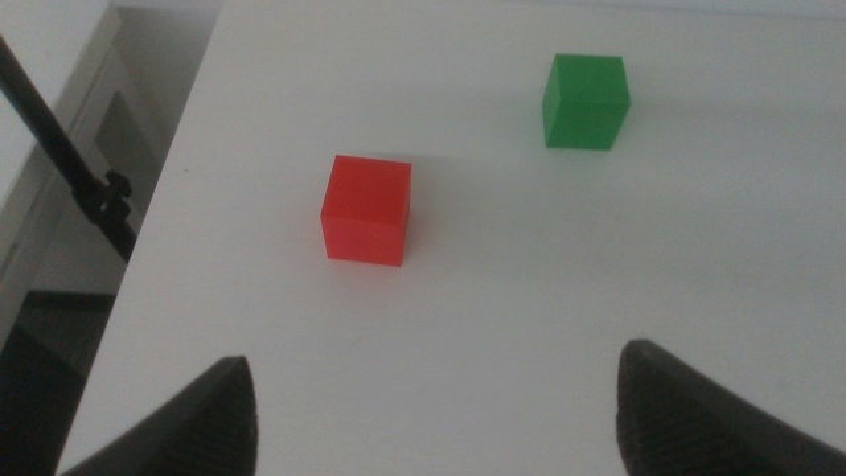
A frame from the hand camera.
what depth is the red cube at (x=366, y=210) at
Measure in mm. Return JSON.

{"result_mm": 369}

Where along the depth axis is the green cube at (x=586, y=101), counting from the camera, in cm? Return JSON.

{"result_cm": 43.0}

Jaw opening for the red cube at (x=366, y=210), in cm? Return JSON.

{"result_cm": 5.3}

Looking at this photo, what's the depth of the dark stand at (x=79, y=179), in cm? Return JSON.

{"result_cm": 47.7}

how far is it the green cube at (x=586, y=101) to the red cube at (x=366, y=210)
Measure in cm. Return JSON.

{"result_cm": 18.3}

